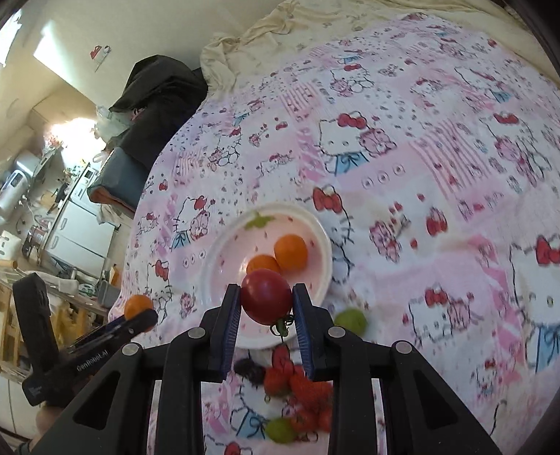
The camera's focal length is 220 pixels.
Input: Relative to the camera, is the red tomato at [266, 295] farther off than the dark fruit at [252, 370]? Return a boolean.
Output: false
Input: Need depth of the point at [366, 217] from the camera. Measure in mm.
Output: 248 mm
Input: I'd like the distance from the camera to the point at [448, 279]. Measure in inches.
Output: 6.5 in
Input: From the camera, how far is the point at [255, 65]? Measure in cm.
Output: 86.1 cm
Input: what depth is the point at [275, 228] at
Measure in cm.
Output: 32.1 cm
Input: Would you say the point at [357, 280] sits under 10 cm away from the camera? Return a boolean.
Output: false
